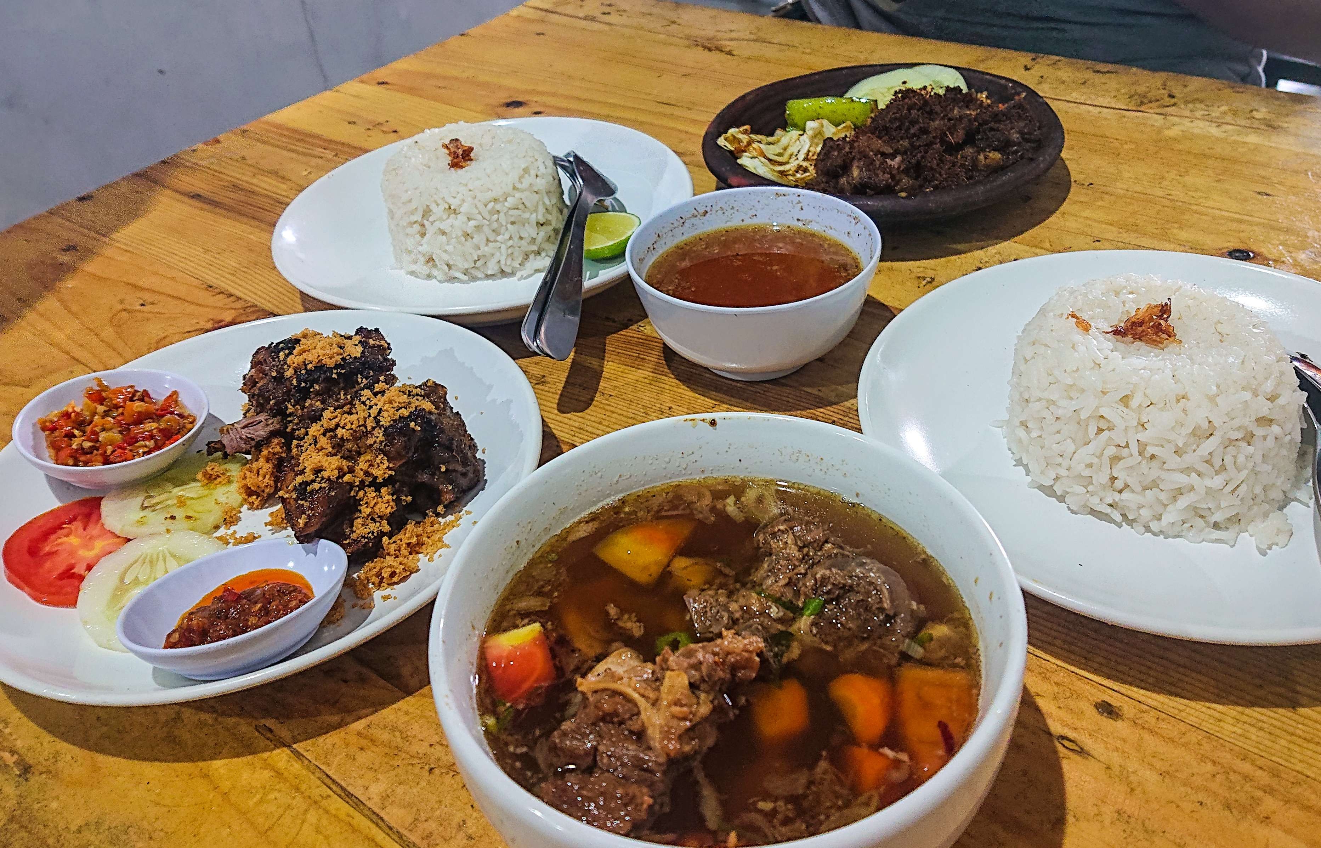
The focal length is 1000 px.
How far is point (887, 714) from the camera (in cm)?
27.6
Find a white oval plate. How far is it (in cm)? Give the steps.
Pixel: (362, 251)
Endpoints: (279, 267), (687, 172)
Size in the image = √((687 - 279)² + (267 - 172)²) = 419 px
True size ≈ 24.0 cm
Depth = focal length × true size / size in the image = 1000 × 24.0 / 419 = 57.3 cm
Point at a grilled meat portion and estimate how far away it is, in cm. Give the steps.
Pixel: (347, 439)
Endpoints: (244, 389), (464, 494)
Size in the image = √((464 - 244)² + (494 - 389)²) = 244 px
True size ≈ 9.5 cm
Depth = focal length × true size / size in the image = 1000 × 9.5 / 244 = 38.9 cm
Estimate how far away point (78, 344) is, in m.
0.531
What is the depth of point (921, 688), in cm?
27.8
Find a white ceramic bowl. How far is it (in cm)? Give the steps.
Pixel: (756, 325)
Endpoints: (640, 296), (875, 270)
Size in the image = √((875 - 640)² + (296 - 270)²) = 236 px
True size ≈ 10.3 cm
Depth = focal length × true size / size in the image = 1000 × 10.3 / 236 = 43.6 cm
